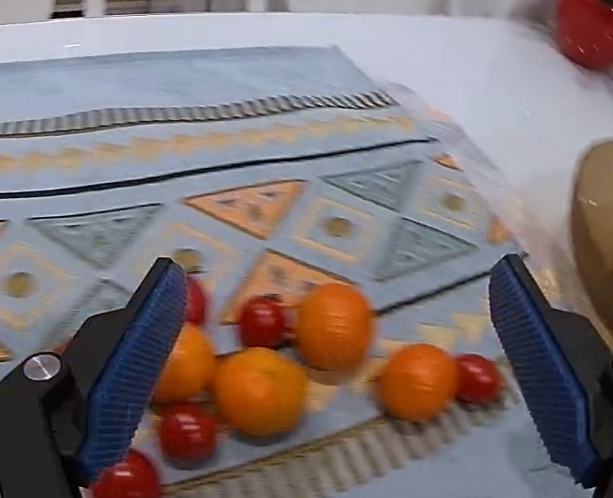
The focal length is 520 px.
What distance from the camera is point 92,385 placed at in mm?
79

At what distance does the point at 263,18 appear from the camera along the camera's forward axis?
544 millimetres

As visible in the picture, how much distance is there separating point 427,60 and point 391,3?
0.207m

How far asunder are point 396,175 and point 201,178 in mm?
145

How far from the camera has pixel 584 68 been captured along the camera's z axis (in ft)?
2.224

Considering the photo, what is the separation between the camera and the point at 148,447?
0.229 meters

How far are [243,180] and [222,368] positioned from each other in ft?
0.480

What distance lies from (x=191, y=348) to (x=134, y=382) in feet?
0.487

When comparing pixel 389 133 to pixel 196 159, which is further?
pixel 389 133

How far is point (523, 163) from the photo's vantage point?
1.510 ft

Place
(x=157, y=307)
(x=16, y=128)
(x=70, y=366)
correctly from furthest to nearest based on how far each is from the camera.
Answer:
(x=16, y=128)
(x=157, y=307)
(x=70, y=366)

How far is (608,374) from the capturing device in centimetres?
7.4

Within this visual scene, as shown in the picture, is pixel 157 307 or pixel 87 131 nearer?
pixel 157 307

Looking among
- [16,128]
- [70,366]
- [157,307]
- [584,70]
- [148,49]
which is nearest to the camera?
[70,366]

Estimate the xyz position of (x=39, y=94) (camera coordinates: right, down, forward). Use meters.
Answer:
(-0.220, -0.114, 0.368)

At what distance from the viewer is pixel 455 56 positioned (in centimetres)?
58.5

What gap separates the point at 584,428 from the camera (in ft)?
0.224

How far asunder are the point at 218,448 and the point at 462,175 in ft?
0.919

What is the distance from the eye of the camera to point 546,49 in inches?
27.18

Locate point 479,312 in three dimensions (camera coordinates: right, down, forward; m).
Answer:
(0.109, 0.044, 0.321)

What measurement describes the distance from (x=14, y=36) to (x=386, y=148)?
14.73 inches

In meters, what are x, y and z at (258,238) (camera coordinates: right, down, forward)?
(-0.030, -0.006, 0.321)

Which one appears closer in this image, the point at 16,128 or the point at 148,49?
the point at 16,128
